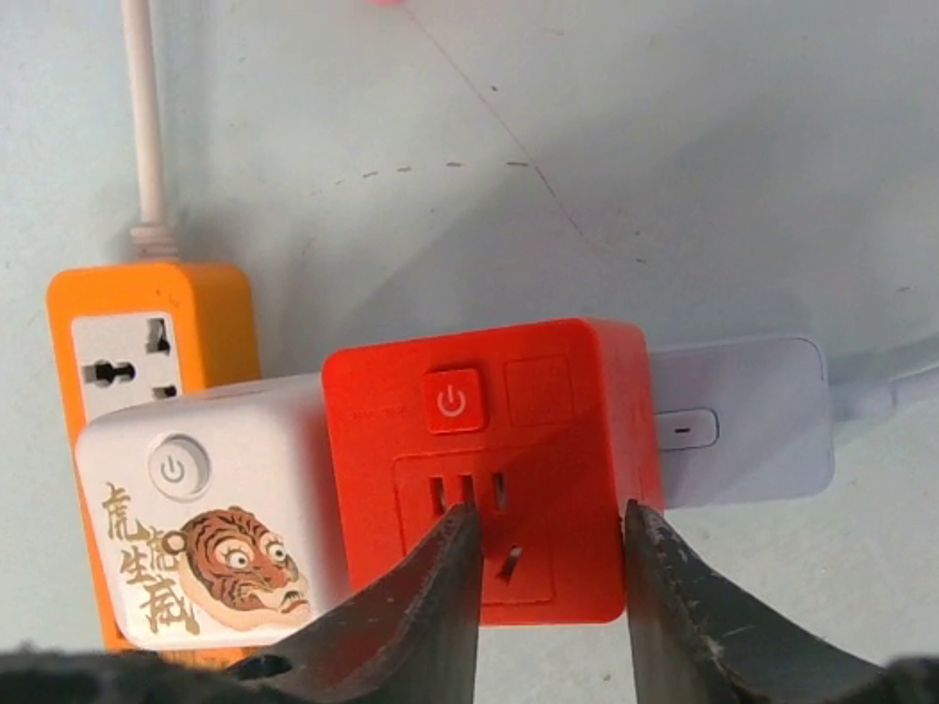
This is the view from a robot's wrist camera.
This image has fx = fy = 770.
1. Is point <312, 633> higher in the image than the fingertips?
No.
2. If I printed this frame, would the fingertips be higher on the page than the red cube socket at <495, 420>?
No.
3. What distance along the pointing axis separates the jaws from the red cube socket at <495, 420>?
1.4 centimetres more.
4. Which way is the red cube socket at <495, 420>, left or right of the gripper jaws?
Pretty sure it's left.
